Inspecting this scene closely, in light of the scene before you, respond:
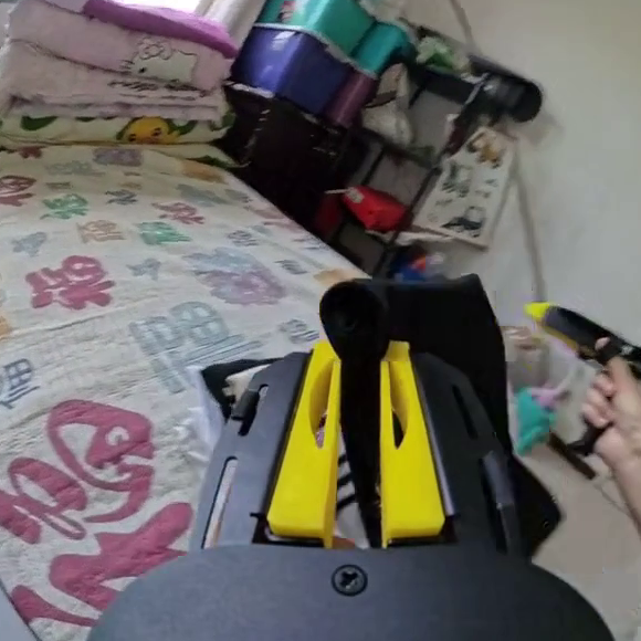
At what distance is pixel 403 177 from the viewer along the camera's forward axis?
177.7 centimetres

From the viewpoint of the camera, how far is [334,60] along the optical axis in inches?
47.69

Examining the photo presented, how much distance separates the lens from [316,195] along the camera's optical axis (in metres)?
1.715

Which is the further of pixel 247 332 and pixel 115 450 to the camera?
pixel 247 332

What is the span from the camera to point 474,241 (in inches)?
63.08

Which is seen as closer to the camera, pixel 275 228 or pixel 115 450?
pixel 115 450

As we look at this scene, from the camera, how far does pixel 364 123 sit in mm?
1480

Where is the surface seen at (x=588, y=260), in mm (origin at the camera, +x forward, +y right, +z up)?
(1285, 1464, 358)

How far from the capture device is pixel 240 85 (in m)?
1.181

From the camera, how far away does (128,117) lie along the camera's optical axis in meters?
0.756

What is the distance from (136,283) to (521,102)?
6.136ft

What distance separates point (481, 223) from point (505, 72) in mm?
868

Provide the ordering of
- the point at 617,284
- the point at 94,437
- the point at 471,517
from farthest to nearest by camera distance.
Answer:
the point at 617,284 > the point at 94,437 > the point at 471,517

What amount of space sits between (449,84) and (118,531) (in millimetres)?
1978

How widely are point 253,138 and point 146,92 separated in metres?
0.594

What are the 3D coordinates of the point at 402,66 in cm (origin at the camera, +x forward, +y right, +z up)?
(131.0, 39.8, 137.6)

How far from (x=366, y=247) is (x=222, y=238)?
1.144 m

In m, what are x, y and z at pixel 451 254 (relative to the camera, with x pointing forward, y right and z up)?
(1.703, 0.767, 0.397)

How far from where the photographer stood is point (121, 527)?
0.681ft

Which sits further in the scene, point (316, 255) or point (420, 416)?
point (316, 255)

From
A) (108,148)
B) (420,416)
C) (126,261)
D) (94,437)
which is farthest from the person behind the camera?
(108,148)

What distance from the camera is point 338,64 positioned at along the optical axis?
124.4 cm

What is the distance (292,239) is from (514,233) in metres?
1.354
